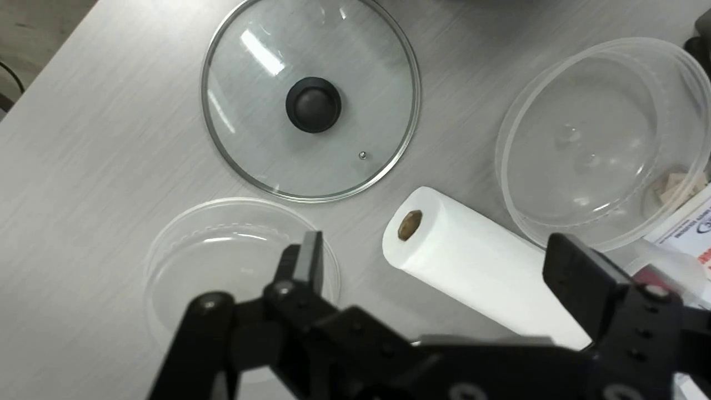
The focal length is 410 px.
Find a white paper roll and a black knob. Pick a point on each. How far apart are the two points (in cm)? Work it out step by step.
White paper roll: at (462, 254), depth ≈ 45.4 cm
Black knob: at (312, 96), depth ≈ 42.2 cm
Difference across the image ≈ 23.5 cm
Depth difference = 45.4 - 42.2 = 3.2 cm
Straight-line distance = √(difference across the image² + depth difference²) = √(23.5² + 3.2²) = 23.7 cm
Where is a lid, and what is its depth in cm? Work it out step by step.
Pixel: (312, 74)
Edges: (202, 101), (419, 101)
Size in the image = 419 - 202 = 217 px
Physical size ≈ 25.0 cm
Distance = focal length · physical size / size in the image = 410 · 25.0 / 217 = 47.2 cm
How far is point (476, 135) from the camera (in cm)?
51.4
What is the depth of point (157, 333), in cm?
51.9
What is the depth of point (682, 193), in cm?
50.8
